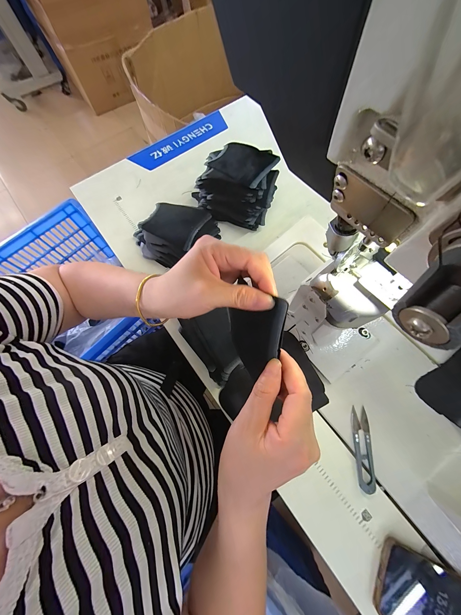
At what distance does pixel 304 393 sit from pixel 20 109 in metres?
2.870

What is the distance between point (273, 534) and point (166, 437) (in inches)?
25.62

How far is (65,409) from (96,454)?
47 mm

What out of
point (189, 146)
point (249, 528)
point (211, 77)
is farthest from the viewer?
point (211, 77)

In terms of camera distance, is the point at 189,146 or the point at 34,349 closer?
the point at 34,349

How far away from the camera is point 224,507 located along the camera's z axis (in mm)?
191

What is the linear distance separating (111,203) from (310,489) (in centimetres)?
62.7

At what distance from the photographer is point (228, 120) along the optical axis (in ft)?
1.898

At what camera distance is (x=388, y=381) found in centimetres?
32.7

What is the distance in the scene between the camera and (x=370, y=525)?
0.282 m

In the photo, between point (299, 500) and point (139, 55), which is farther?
point (139, 55)

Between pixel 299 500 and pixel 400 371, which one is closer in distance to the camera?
pixel 299 500

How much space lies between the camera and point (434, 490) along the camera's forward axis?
0.927 ft

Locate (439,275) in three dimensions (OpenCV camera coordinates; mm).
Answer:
(62, -9, 65)

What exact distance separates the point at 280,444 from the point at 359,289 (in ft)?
0.475

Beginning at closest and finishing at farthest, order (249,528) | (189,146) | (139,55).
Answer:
(249,528) → (189,146) → (139,55)

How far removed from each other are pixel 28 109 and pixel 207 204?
2527mm

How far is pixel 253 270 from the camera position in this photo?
0.193 m

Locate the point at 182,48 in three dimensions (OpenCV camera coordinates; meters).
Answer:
(-0.213, -1.157, 0.982)

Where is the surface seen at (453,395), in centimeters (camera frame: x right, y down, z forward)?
(30.9, 12.1, 30.4)

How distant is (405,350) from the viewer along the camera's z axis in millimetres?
335

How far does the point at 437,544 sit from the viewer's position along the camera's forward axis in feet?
0.854

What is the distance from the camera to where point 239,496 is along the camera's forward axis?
179 mm
